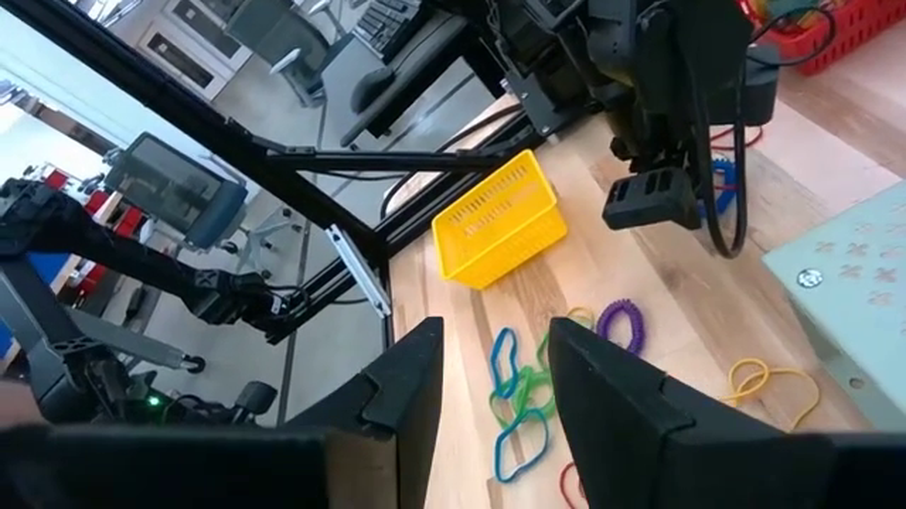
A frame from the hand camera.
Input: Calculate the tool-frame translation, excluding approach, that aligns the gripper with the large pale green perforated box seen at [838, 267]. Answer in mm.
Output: 162 right, 20 down
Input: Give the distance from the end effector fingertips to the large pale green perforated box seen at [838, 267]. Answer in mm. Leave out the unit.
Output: 189
